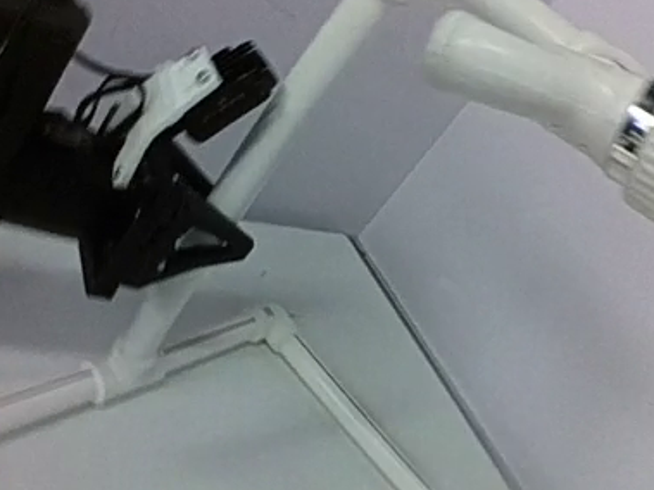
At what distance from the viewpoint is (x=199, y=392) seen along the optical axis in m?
0.493

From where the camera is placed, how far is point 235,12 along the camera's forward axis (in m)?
0.543

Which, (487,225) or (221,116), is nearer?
(221,116)

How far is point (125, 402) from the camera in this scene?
0.440 meters

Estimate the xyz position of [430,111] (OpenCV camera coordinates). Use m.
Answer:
(0.136, -0.180, 0.773)

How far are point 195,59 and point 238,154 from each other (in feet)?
0.216

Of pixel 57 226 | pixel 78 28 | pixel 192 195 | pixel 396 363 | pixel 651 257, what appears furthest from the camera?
pixel 396 363

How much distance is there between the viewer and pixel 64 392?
38.7 centimetres

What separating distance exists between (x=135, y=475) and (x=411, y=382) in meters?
0.376

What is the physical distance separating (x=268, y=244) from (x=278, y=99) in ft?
1.377

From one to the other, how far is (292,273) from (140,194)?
0.423m

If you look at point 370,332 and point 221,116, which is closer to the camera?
point 221,116

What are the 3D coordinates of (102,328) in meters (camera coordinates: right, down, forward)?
(-0.194, 0.069, 0.484)

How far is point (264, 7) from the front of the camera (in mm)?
552

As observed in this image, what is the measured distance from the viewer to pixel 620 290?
616 mm

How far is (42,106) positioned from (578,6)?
669 mm

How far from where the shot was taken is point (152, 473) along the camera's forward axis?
16.00 inches

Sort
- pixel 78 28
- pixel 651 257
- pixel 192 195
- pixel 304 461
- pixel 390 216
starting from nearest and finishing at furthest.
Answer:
pixel 78 28 → pixel 192 195 → pixel 304 461 → pixel 651 257 → pixel 390 216

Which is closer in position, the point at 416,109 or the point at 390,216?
the point at 416,109

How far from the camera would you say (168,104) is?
28.3 cm

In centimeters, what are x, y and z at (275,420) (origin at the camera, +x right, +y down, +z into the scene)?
(-4.8, 15.7, 51.9)

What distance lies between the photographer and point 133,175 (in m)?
0.294

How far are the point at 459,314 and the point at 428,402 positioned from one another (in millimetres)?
143
